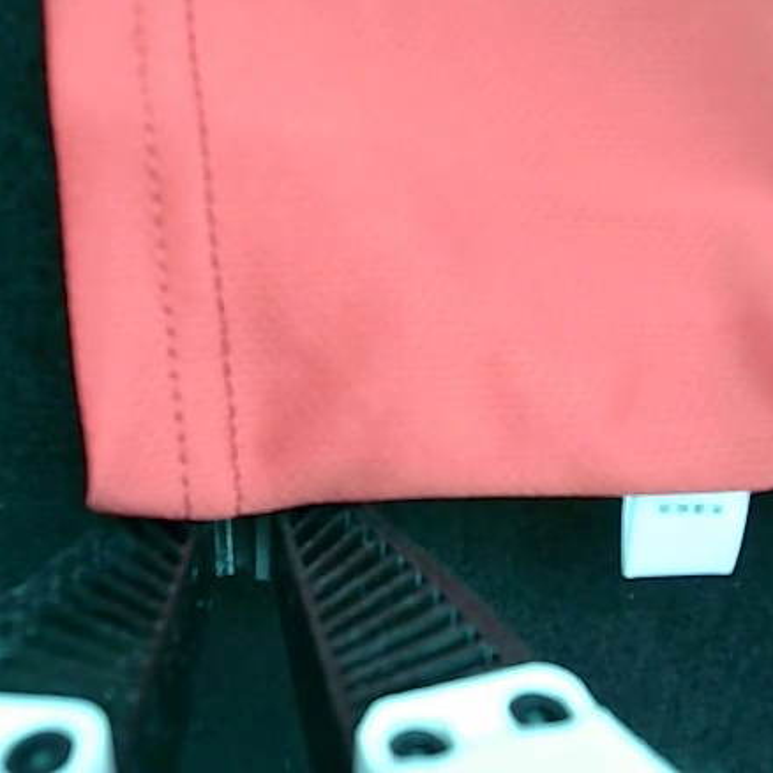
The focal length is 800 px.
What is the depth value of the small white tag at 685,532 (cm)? 11.5
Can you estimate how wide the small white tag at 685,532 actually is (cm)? 1.7
